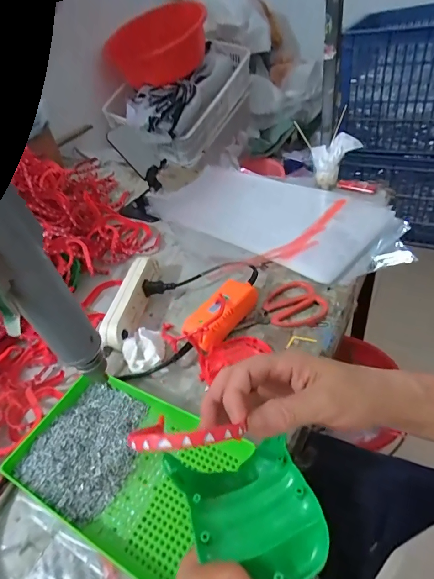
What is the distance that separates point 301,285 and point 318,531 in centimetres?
38.3

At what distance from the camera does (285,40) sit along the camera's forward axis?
1.889m

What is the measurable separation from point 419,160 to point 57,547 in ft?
5.321

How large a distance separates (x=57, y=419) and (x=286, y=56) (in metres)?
2.124

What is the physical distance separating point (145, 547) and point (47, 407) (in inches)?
9.10

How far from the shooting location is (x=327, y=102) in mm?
733

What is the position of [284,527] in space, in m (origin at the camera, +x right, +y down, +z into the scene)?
(0.042, 0.148, 0.225)

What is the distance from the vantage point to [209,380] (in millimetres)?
465

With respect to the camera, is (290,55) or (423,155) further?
(290,55)

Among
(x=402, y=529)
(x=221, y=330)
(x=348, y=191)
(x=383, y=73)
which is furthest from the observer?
(x=383, y=73)

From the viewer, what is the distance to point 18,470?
39.2 cm

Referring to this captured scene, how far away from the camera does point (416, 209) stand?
154.2cm

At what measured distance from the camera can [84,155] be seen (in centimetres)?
143.0

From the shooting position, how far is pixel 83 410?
17.28 inches

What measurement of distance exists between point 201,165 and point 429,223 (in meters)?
0.993

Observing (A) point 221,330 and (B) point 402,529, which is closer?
(B) point 402,529

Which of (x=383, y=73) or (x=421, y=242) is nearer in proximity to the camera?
(x=383, y=73)

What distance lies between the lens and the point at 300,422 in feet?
0.784

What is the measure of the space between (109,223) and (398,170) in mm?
1253

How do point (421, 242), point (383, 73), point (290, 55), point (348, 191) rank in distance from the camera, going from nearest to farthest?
point (348, 191) → point (383, 73) → point (421, 242) → point (290, 55)

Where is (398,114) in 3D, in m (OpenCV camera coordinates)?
(0.723, -0.696, 1.437)

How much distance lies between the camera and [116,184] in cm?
98.8

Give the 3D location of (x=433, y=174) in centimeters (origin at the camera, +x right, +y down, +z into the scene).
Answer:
(85.0, -45.1, 142.0)
